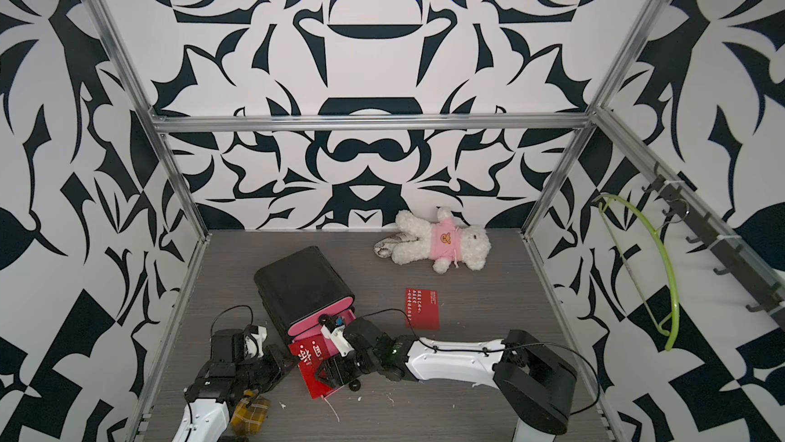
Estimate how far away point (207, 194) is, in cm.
113.7
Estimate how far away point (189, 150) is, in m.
1.022
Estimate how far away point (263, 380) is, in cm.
72.1
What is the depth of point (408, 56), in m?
0.829
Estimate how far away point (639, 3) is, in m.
0.753
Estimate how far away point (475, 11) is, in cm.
76.1
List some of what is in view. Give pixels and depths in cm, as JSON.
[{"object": "aluminium frame back crossbar", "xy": [159, 121], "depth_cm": 93.0}, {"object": "black hook rail", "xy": [771, 299], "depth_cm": 51.2}, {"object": "white teddy bear pink shirt", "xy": [448, 241], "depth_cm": 109.3}, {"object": "green wire hanger", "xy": [663, 331], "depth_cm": 70.1}]
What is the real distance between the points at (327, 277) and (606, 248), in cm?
72.3
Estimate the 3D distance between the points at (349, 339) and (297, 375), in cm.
20.9
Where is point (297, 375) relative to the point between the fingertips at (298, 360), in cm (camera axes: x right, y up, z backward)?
0.0, -3.1, 1.5
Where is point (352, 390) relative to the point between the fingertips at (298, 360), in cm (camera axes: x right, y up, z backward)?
13.0, -7.6, -1.7
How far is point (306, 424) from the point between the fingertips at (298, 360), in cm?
15.3
